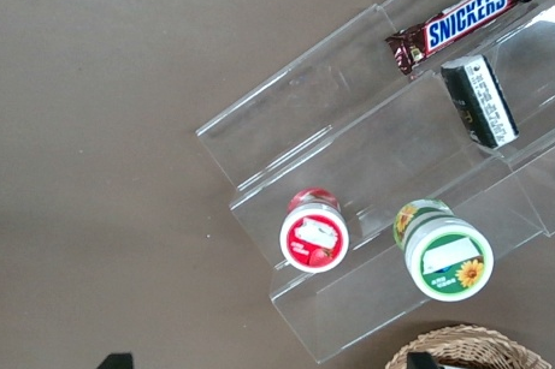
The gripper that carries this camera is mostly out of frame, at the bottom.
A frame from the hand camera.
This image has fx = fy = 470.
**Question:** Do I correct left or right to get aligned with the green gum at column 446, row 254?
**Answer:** right

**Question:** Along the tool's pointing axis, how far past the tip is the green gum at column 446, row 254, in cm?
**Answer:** 14.9

